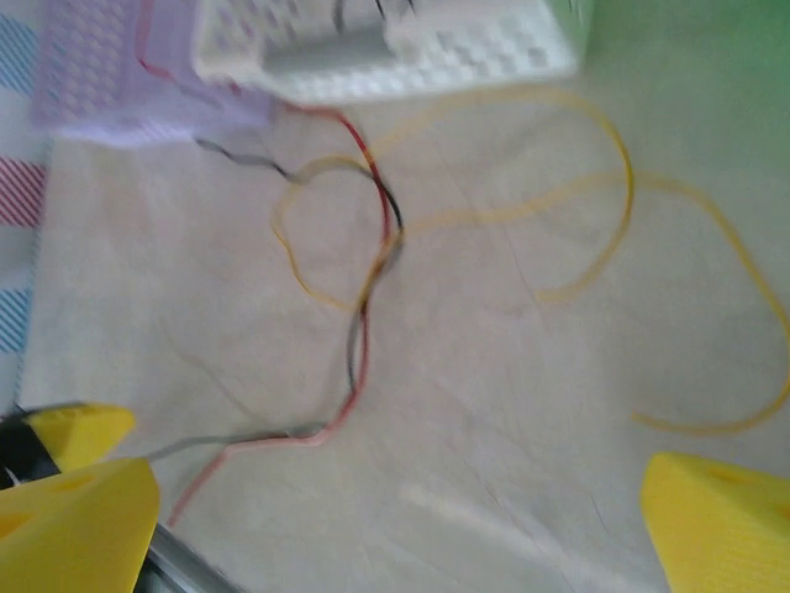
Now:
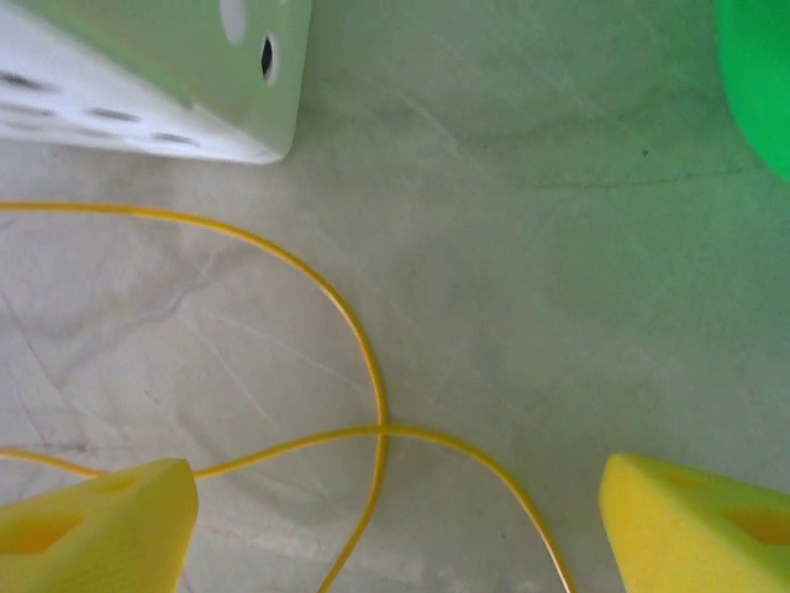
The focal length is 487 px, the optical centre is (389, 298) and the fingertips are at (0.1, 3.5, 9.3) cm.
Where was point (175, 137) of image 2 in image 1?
[538, 50]
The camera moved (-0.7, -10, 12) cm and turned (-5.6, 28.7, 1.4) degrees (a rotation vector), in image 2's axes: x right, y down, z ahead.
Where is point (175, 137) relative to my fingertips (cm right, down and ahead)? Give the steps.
Match in image 1: (538, 50)
Lens distortion: small
With the camera's turn undone = (538, 50) rotated by (5.6, -28.7, -1.4) degrees = (282, -8)
Shift in y = -8 - 137 = -145 px
Pixels from centre = -8 - 298 = -306 px
Depth = (focal length * move down - pixels from centre * move ahead) / shift = (487 * (-10) - (-306) * 12) / (-145) = (-4870 - (-3672)) / (-145) = -1198 / (-145) = 8.3 cm
Right of the camera = (x - centre x) * depth / focal length = (175 - 389) * 8.3 / 487 = -3.6 cm
Down from the camera = (y - centre y) * depth / focal length = (137 - 298) * 8.3 / 487 = -2.7 cm
From the fingertips = (right, down, depth) - fingertips = (-3.6, -2.7, 8.3) - (0.1, 3.5, 9.3) = (-3.7, -6.2, -1.0) cm
Between the fingers? no
